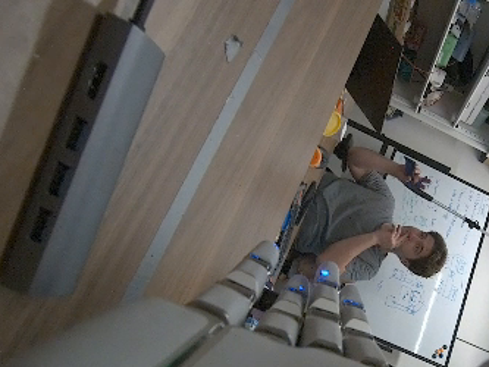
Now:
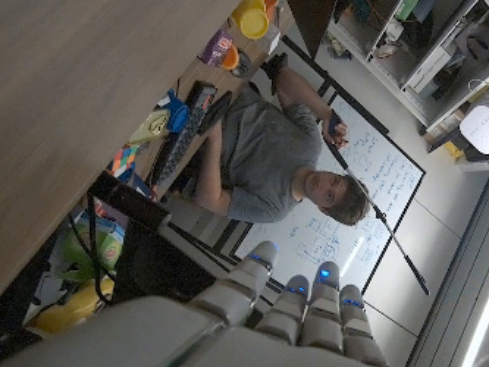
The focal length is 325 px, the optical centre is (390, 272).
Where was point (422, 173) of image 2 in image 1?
out of view
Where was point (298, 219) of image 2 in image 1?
[384, 272]
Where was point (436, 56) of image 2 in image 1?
[483, 85]
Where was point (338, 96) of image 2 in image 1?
[397, 152]
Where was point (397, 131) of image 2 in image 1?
[458, 165]
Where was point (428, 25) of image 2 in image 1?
[468, 61]
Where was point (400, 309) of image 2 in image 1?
out of view
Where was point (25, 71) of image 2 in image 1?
[221, 233]
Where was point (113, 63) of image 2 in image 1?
[263, 203]
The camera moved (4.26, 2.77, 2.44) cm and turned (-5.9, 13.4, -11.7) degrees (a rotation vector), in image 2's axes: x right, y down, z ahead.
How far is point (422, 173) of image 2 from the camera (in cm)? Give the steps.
Match in image 1: out of view, so can't triangulate
Depth ≈ 186.0 cm
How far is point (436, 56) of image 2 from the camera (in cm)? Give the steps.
Match in image 1: (483, 85)
Lens distortion: small, but non-square pixels can throw off triangulation
Depth ≈ 173.4 cm
